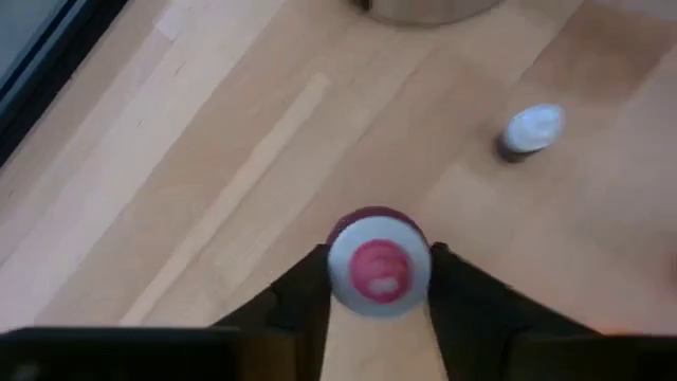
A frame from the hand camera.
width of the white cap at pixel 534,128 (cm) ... 1.8
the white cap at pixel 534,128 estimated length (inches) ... 1.1
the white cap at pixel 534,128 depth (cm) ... 13.9
